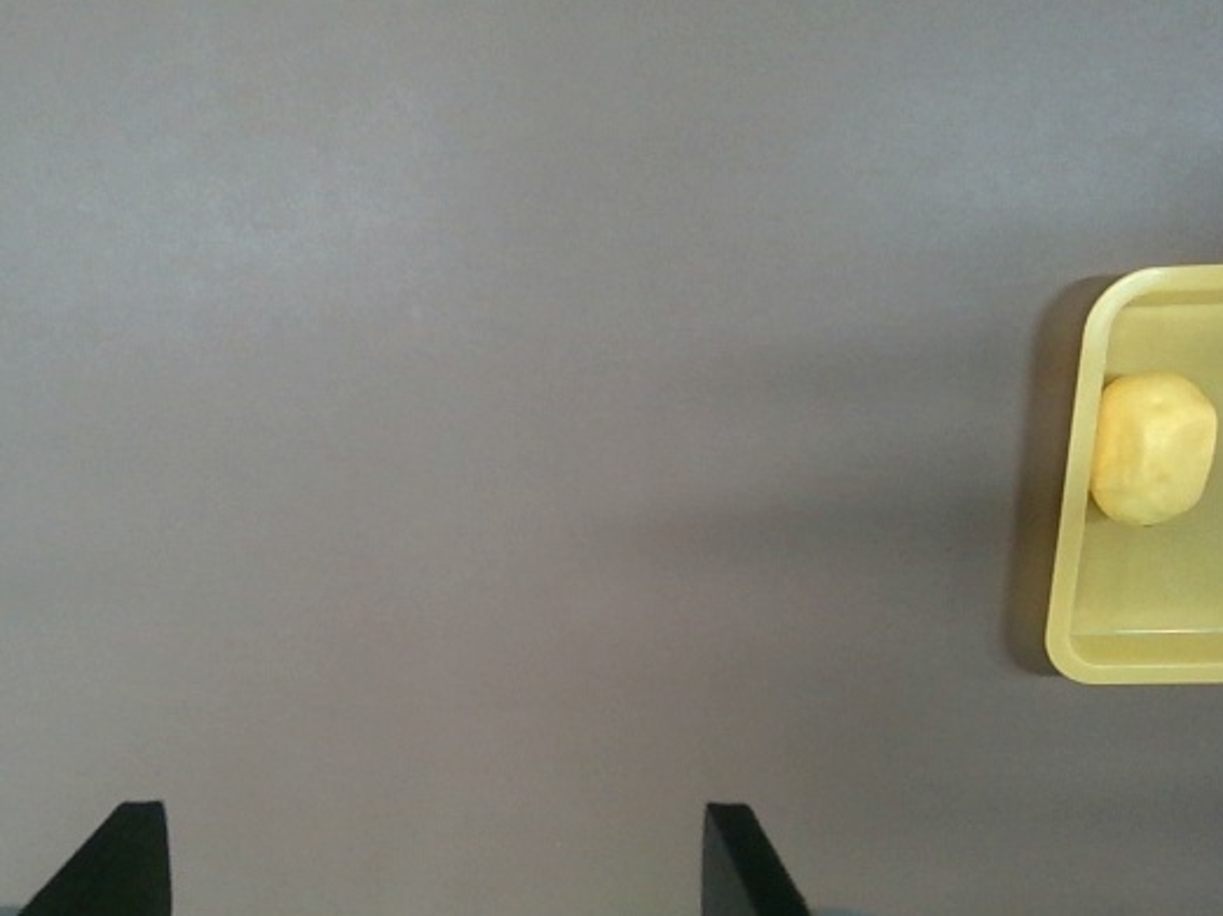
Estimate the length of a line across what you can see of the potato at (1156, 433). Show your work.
Physical span ≈ 8.7 cm
Edge pixels: (1143, 523), (1165, 373)
Span in the image = √((1165 - 1143)² + (523 - 373)²) = 152 px
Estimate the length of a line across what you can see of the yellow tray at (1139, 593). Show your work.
Physical span ≈ 25.7 cm
Edge pixels: (1140, 272), (1140, 682)
Span in the image = 682 - 272 = 410 px
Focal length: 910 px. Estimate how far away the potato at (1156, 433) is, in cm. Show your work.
Depth = focal length × physical span / span in the image = 910 × 8.7 / 152 = 52.1 cm
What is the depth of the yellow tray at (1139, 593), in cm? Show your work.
Depth = focal length × physical span / span in the image = 910 × 25.7 / 410 = 57.0 cm
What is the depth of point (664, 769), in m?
0.636
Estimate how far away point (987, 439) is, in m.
0.563
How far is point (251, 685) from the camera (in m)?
0.644
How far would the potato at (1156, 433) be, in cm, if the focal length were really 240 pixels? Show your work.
Depth = focal length × physical span / span in the image = 240 × 8.7 / 152 = 13.7 cm
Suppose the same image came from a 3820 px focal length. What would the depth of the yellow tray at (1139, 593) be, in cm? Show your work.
Depth = focal length × physical span / span in the image = 3820 × 25.7 / 410 = 239.4 cm
